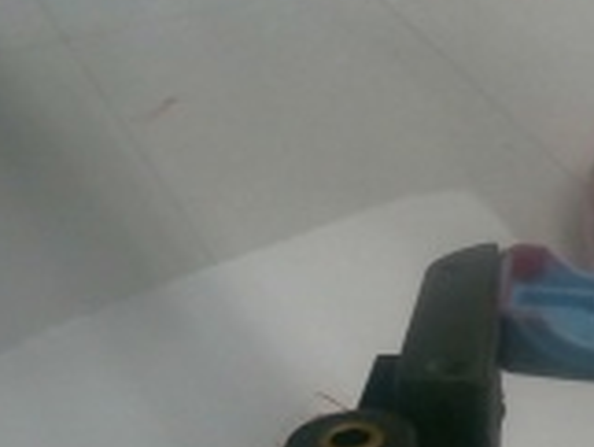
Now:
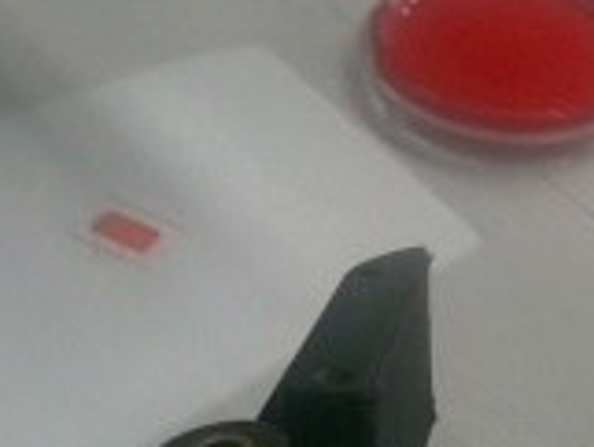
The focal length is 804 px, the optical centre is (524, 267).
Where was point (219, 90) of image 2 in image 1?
[429, 252]
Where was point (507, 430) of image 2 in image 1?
out of view
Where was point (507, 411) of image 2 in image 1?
out of view
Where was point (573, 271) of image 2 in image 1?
out of view
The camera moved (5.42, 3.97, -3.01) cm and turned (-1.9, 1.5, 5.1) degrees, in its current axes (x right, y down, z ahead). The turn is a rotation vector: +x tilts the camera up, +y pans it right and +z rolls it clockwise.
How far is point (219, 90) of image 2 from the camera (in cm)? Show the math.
Match in image 1: (429, 252)
Lens distortion: small
Corrected for the turn = (429, 252) rotated by (1.9, -1.5, -5.1) degrees = (405, 235)
Shift in x = 405 − 219 = 186 px
Pixels from centre = 405 − 524 = -119 px
Depth = (focal length × move right − pixels from centre × move ahead) / shift = (804 × 5.42 − (-119) × (-3.01)) / 186 = (4357.68 − 358.19) / 186 = 3999.49 / 186 = 21.5 cm
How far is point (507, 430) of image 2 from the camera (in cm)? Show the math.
Match in image 1: out of view, so can't triangulate
Depth by eye ≈ 15.7 cm
